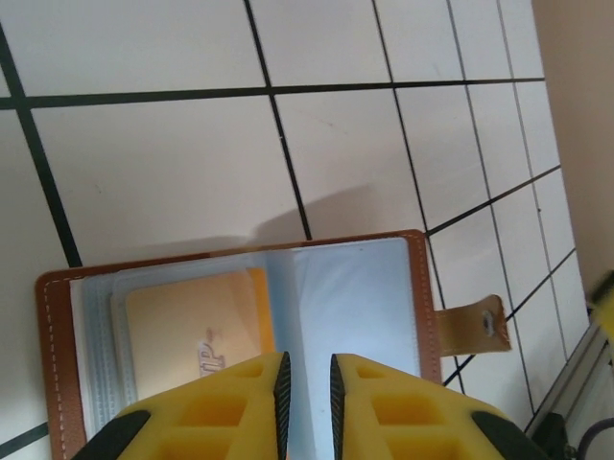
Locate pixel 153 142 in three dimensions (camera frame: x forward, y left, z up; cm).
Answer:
(14.4, 5.8, 3.4)

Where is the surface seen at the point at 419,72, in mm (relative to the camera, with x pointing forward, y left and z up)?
(263, -80, 112)

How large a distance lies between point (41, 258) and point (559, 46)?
550 millimetres

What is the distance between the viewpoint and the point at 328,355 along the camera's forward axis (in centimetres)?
16.7

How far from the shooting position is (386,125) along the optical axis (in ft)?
0.769

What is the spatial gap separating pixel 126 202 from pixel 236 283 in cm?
5.0

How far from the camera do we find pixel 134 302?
0.416 ft

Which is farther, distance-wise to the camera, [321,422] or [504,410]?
[504,410]

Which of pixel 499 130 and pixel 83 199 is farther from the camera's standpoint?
pixel 499 130

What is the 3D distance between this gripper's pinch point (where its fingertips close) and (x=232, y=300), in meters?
0.062

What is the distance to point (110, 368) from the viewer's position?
122 mm

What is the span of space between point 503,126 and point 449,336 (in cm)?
24.9

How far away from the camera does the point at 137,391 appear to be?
0.125 m

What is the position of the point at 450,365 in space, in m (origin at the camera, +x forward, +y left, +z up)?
(0.259, -0.100, -0.092)

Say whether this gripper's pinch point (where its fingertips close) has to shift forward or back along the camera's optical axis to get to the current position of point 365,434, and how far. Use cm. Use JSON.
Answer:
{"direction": "back", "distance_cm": 3.7}

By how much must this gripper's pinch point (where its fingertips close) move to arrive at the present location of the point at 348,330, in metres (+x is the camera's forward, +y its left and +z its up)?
(0.076, -0.018, -0.010)

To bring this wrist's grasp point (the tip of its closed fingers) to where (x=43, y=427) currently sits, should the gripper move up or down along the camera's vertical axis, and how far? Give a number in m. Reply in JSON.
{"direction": "down", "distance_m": 0.026}

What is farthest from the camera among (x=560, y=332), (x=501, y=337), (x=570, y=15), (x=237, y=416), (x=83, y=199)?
(x=570, y=15)

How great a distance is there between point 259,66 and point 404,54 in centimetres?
12.3

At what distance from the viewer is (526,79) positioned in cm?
39.0

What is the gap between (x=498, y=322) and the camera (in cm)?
15.5

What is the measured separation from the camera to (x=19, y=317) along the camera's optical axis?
114 mm

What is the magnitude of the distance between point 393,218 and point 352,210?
3.6cm

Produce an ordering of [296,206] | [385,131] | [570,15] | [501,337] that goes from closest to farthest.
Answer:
[501,337] < [296,206] < [385,131] < [570,15]

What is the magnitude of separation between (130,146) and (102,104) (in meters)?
0.017

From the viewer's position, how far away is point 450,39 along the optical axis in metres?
0.295

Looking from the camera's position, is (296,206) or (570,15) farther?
(570,15)
